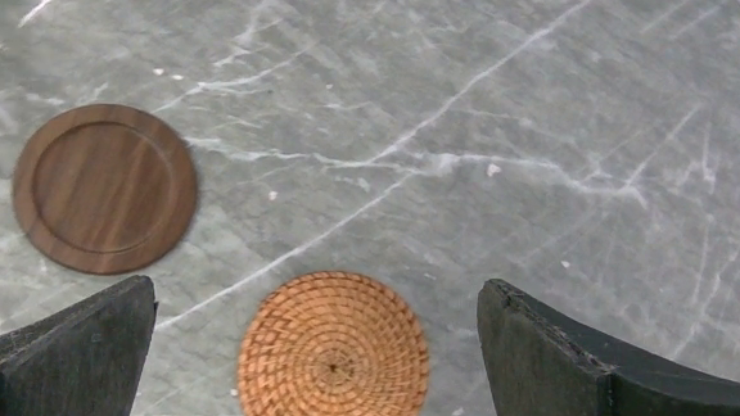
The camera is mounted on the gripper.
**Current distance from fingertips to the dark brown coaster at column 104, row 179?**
18.4 cm

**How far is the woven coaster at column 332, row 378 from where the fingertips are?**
16.6 cm

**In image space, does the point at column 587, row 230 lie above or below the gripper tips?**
above

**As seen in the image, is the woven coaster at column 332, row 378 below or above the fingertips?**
below

